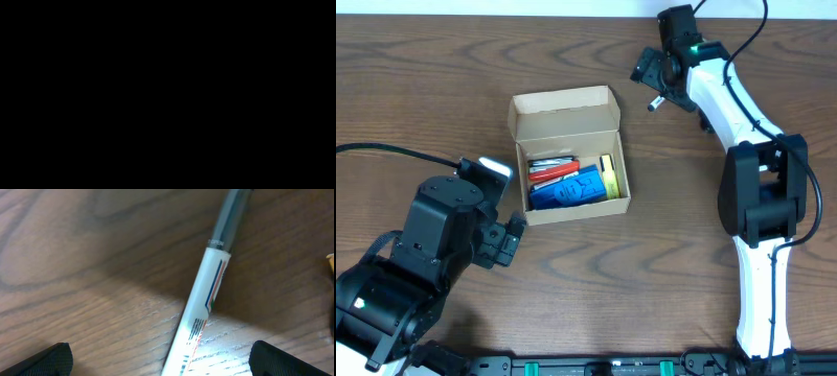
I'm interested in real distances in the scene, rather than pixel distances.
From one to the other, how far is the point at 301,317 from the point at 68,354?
13.2 cm

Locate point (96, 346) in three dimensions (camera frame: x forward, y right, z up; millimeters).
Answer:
(146, -55, -50)

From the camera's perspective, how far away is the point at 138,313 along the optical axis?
0.137 metres

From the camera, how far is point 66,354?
0.090m

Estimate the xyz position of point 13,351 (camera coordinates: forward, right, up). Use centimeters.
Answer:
(16.4, -13.9, -6.2)

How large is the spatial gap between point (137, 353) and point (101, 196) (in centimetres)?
11.8

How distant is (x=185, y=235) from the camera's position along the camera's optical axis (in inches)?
4.98

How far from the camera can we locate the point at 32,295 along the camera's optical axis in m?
0.155

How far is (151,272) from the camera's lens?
13.3cm

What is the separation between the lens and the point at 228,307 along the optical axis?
0.124 m

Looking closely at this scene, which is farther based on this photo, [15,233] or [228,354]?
[15,233]

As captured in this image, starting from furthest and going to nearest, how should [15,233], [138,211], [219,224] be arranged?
[15,233] > [138,211] > [219,224]

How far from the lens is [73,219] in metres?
0.143

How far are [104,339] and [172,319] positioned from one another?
0.183 ft

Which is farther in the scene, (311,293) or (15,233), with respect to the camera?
(15,233)

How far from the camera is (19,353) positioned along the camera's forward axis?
16.2 centimetres

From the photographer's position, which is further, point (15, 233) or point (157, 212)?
point (15, 233)

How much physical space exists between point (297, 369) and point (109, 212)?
138 millimetres

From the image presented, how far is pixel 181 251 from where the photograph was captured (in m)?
0.128

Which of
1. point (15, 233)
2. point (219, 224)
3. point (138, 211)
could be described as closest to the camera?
point (219, 224)

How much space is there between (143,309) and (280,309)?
8.8cm

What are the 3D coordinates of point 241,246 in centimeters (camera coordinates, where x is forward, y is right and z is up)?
(12.0, 4.6, 2.2)

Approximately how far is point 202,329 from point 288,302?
0.054 metres
